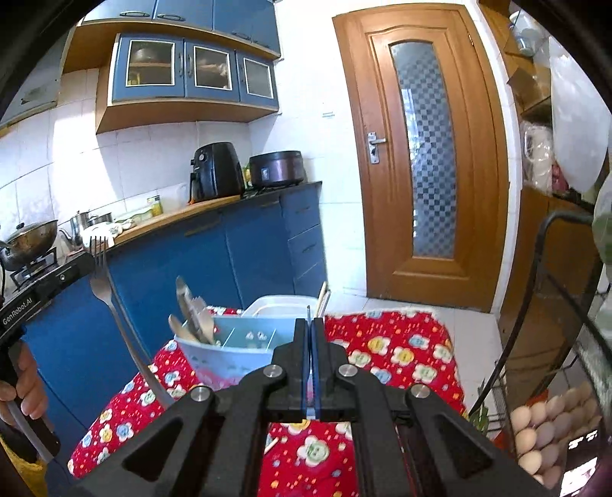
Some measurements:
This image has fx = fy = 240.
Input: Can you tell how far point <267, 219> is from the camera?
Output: Around 106.9 cm.
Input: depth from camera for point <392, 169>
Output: Around 114.8 cm.
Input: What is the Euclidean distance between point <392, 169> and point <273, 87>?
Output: Around 96.4 cm.
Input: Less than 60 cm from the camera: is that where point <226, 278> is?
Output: No.
